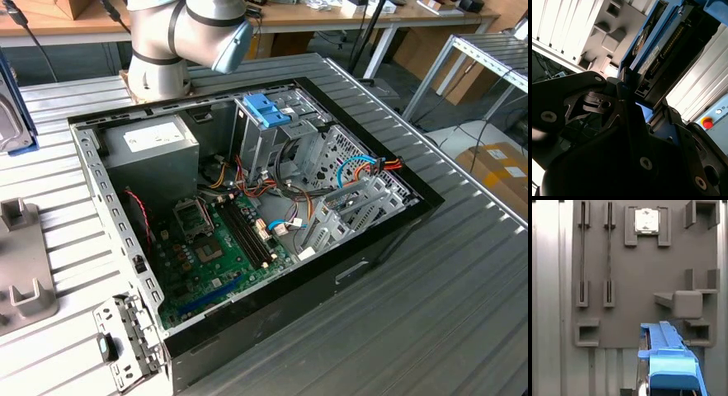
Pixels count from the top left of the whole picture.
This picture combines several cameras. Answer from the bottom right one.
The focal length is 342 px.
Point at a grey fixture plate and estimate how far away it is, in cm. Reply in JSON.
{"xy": [622, 269], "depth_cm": 47.5}
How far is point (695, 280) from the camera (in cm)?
48.0
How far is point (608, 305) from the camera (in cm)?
45.1
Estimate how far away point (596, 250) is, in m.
0.472
